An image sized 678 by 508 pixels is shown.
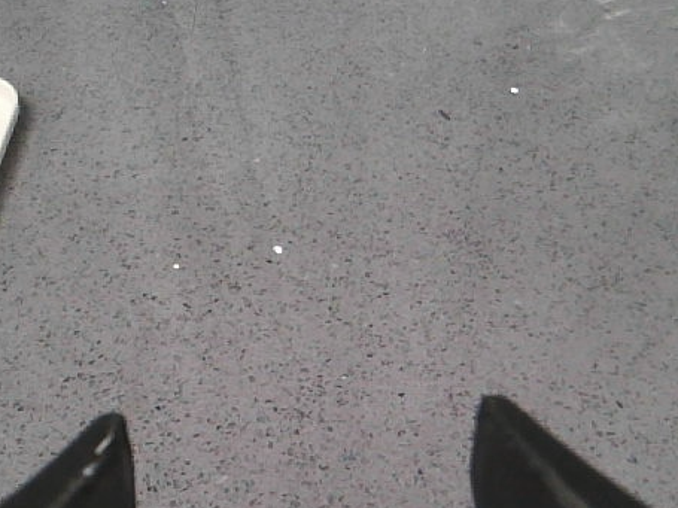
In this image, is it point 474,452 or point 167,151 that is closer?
point 474,452

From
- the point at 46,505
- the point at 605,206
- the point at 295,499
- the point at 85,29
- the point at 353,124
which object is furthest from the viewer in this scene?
the point at 85,29

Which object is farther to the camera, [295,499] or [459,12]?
[459,12]

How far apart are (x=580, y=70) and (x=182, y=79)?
266mm

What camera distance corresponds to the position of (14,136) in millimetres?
440

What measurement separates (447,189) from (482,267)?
6.0 cm

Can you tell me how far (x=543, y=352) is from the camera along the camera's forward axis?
349 millimetres

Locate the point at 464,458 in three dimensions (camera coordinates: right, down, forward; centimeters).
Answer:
(5.2, 8.5, 31.1)

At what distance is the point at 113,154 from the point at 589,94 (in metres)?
0.304

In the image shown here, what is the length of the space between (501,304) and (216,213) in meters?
0.159

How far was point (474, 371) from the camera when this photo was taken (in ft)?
1.116

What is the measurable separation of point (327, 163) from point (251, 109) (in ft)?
0.231

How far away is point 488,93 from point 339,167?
123mm

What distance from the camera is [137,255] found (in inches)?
14.92

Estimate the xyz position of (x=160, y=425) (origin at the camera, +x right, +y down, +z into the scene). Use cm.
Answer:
(-7.7, 7.4, 31.4)

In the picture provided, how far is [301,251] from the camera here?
38.6 cm

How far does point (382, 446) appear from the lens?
0.313 metres

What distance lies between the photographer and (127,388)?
325 millimetres

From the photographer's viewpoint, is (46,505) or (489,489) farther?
(489,489)

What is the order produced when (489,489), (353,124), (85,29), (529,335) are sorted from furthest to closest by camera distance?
1. (85,29)
2. (353,124)
3. (529,335)
4. (489,489)

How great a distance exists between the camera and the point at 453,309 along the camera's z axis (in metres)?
0.365

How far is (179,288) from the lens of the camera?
14.40 inches

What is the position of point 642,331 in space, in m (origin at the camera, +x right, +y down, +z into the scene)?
(0.144, 0.037, 0.360)
